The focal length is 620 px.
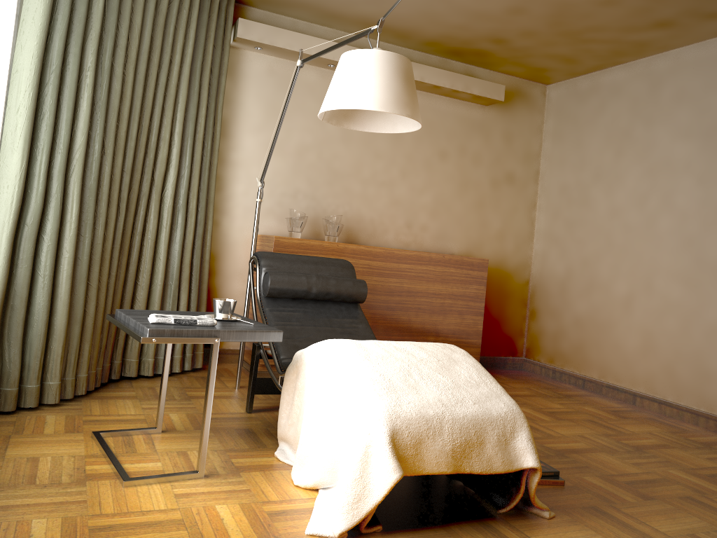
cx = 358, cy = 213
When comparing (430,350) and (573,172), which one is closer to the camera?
(430,350)

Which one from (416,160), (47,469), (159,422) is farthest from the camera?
(416,160)

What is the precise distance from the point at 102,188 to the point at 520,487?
2.32 m

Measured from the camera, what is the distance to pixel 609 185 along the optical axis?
4.68 m

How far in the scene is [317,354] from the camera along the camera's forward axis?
7.66ft

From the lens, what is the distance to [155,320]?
2223 millimetres

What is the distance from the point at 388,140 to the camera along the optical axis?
188 inches

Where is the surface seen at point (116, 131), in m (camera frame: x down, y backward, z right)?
(-0.42, -3.17, -1.24)

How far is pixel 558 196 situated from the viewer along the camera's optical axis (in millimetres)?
5157

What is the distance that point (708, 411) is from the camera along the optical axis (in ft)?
12.4

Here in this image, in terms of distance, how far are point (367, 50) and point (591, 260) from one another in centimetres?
301

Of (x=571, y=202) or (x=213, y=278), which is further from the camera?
(x=571, y=202)

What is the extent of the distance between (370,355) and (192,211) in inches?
76.8

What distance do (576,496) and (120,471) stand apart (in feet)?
5.56

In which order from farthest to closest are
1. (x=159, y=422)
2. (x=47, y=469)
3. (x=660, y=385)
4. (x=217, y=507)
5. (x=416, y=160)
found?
(x=416, y=160), (x=660, y=385), (x=159, y=422), (x=47, y=469), (x=217, y=507)

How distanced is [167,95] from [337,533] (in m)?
2.59

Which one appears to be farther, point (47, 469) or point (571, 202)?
point (571, 202)

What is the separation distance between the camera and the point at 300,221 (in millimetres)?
4098

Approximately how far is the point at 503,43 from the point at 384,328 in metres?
2.23

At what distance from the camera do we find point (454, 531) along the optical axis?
77.6 inches

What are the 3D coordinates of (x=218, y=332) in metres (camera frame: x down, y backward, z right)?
(0.43, -2.24, -0.51)

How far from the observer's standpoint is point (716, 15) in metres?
3.70

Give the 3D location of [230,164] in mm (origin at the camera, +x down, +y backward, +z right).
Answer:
(-333, -4260, -880)
